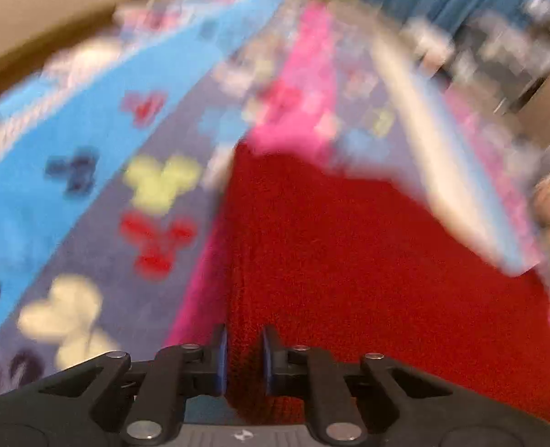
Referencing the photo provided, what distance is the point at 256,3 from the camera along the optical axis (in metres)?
0.915

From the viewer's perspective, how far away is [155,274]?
24.0 cm

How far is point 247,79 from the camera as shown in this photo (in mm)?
521

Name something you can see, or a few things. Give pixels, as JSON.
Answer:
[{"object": "red knitted garment", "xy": [347, 254]}]

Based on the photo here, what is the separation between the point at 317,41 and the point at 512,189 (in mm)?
823

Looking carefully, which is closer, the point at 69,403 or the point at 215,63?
the point at 69,403

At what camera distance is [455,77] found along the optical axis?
1.887 meters

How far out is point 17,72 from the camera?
3.237 ft

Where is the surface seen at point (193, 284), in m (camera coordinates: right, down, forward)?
(-0.061, 0.046, 0.249)

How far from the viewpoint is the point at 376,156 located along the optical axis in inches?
21.35

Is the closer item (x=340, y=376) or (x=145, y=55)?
(x=340, y=376)

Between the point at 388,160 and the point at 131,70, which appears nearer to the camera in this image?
the point at 131,70

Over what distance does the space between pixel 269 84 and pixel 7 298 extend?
50.0 centimetres

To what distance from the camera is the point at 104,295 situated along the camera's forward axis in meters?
0.210

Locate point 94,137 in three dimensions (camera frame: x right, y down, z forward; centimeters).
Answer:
(-17.7, -8.9, 29.6)

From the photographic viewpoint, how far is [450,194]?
24.11 inches

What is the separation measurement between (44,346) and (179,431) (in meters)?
0.174

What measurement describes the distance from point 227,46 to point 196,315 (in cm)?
53.6
